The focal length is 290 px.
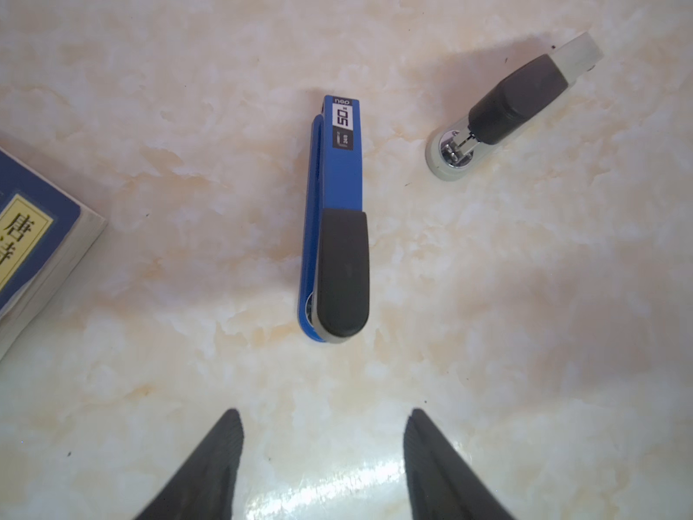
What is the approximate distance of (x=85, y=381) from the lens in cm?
17.0

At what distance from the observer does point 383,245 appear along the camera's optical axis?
0.727 feet

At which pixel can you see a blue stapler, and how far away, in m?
(338, 225), 0.156 m

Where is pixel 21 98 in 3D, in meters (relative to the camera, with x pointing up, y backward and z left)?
(0.103, -0.178, 0.220)

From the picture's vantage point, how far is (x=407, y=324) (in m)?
0.219

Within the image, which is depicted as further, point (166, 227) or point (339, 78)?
point (339, 78)

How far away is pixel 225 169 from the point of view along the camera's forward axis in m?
0.202

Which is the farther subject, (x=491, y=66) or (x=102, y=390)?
(x=491, y=66)

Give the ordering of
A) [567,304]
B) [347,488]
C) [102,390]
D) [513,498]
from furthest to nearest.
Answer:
[567,304] > [513,498] > [347,488] > [102,390]

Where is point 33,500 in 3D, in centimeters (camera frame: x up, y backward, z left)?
(-13.4, -15.8, 18.6)

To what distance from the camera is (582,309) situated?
0.825 ft

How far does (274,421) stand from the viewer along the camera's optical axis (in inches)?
7.56

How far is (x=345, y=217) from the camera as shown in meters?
0.159

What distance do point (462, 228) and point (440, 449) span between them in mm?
187

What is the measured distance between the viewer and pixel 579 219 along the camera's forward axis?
0.854 ft

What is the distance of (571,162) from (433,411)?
0.226 meters

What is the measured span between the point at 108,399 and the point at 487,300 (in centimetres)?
27.0

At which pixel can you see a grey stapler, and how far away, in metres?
(511, 105), 0.174 metres

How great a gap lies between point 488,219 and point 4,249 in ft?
1.069
